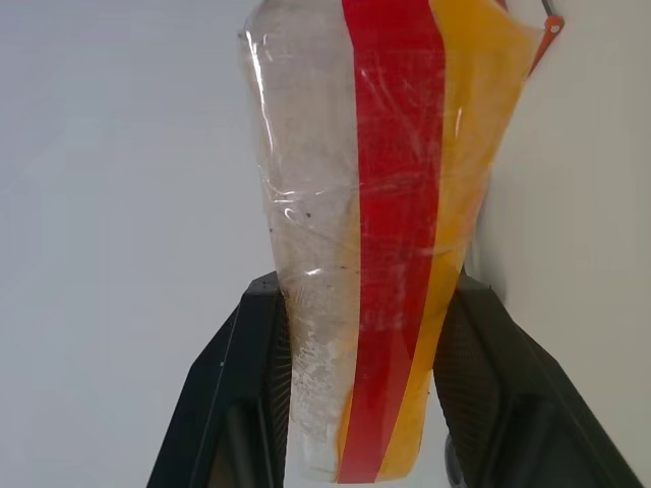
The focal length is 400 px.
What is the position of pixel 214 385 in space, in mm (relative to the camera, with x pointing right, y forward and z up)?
(-18, 63, -22)

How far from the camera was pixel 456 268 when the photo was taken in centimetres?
7.3

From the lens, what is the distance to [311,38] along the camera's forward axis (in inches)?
2.40

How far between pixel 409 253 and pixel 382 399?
0.135 ft

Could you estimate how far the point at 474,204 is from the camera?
0.068 m

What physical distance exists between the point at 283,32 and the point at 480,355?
2.40 inches

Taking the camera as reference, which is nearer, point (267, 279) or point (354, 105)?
point (354, 105)

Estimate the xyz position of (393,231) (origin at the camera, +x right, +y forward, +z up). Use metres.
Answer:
(0.011, 0.067, 0.003)

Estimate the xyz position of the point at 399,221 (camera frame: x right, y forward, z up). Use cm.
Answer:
(1.2, 6.6, 0.4)

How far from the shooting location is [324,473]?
0.366ft

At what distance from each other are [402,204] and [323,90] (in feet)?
0.072

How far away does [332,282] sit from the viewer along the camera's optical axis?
0.073m

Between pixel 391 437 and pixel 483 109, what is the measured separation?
0.083 m

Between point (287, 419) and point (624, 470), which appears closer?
point (624, 470)

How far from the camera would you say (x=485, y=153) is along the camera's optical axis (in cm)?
6.4

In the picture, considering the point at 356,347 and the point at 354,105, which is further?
the point at 356,347

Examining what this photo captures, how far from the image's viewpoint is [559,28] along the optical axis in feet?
1.183

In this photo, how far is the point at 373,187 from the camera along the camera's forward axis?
0.064 meters

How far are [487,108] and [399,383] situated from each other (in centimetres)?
5.9

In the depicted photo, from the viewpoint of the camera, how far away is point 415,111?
0.196ft
